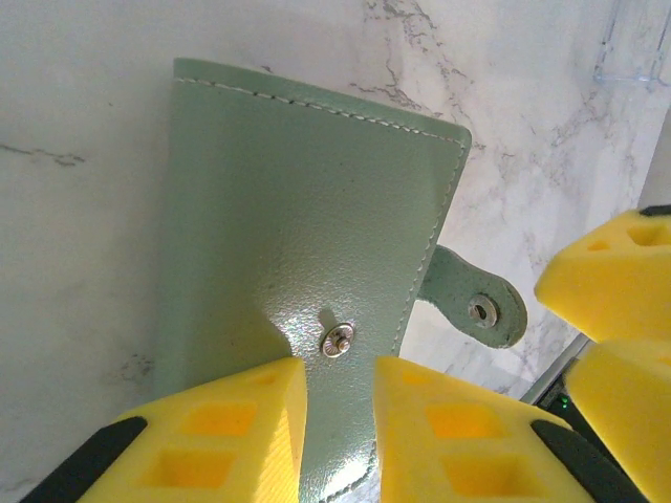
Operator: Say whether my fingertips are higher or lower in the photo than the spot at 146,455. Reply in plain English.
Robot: The fingertips are higher in the photo.
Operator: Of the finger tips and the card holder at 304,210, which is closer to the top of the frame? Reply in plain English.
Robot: The card holder at 304,210 is closer to the top edge than the finger tips.
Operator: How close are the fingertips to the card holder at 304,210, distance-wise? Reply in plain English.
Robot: Measured from the fingertips, the card holder at 304,210 is 43 mm away.
